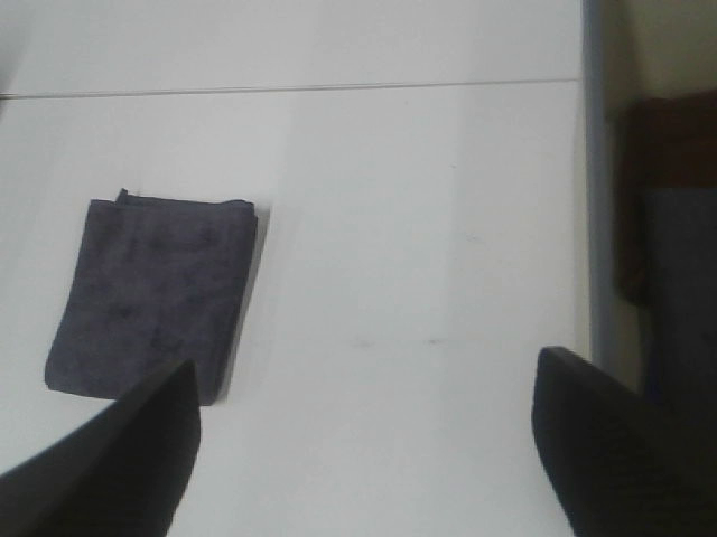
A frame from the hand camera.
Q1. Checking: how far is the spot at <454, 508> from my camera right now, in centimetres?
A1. Estimated at 37.0 centimetres.

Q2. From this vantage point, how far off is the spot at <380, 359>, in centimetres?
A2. Maybe 41.5 centimetres.

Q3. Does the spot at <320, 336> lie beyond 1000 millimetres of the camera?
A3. No

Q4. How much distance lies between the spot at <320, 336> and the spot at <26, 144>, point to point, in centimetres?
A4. Straight line: 37.5 centimetres.

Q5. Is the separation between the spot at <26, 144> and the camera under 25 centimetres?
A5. No

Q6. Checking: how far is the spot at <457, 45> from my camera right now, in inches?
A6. Approximately 19.9 inches.

